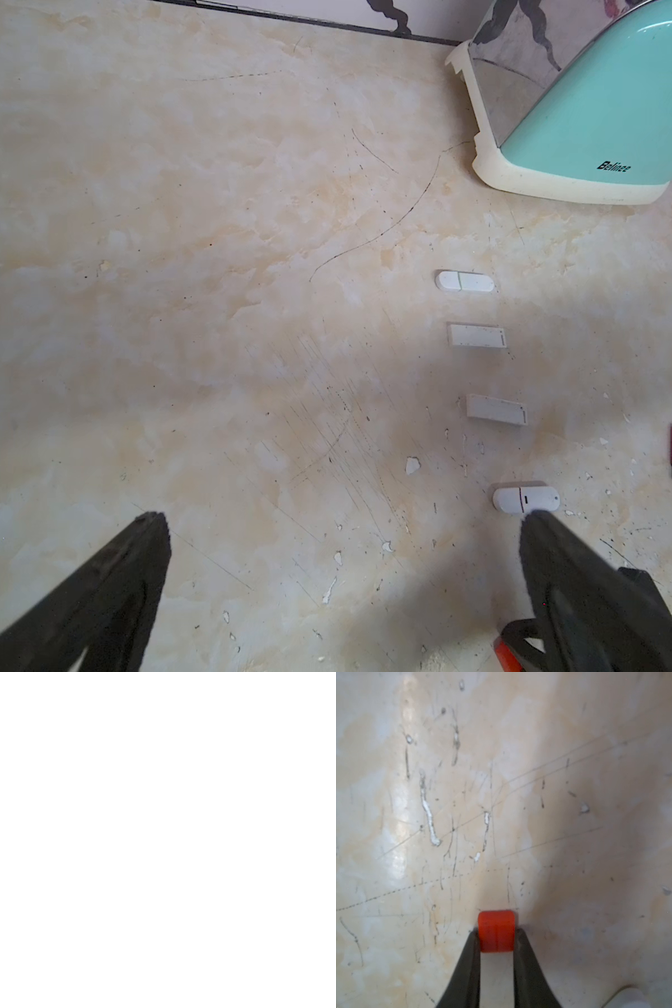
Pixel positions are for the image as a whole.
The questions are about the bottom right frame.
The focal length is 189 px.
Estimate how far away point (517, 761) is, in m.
0.071
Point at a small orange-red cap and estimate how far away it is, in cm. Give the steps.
Location: (497, 928)
Opposite edges: (496, 910), (498, 952)
Apparent span = sqrt((498 - 496)^2 + (952 - 910)^2) = 42 px
Physical span ≈ 2.0 cm
Distance = focal length * physical span / apparent span = 189 * 2.0 / 42 = 9.0 cm
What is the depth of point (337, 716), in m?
0.066
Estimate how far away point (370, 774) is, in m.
0.072
